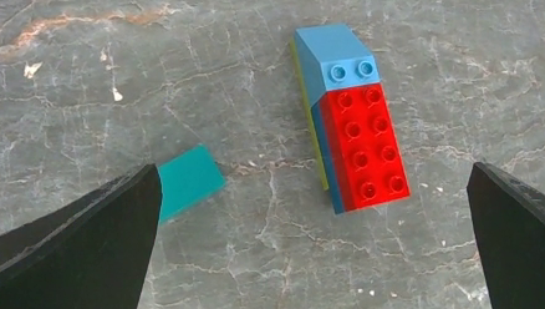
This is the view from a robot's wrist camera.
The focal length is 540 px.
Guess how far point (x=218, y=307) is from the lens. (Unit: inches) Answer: 11.9 inches.
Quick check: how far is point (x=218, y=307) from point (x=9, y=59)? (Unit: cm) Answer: 17.8 centimeters.
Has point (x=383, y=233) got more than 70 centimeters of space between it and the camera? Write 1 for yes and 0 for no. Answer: 0
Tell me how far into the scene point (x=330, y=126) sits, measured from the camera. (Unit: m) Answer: 0.291 meters.
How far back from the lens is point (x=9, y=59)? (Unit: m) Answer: 0.307 meters.
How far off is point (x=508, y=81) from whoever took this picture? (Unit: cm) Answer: 36.0 centimeters.
